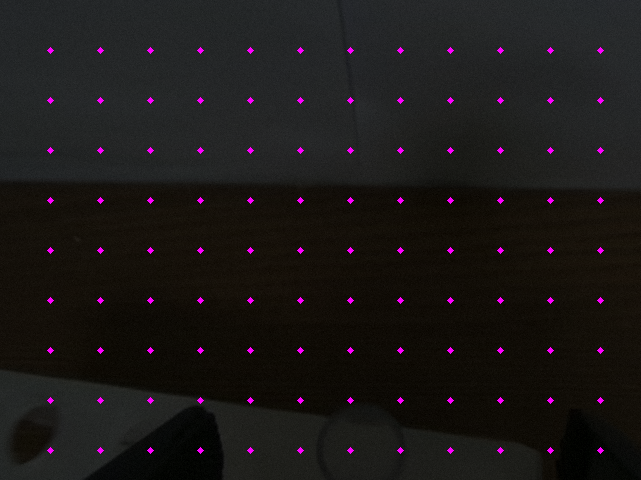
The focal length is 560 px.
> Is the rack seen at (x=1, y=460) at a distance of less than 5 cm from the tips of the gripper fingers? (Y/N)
N
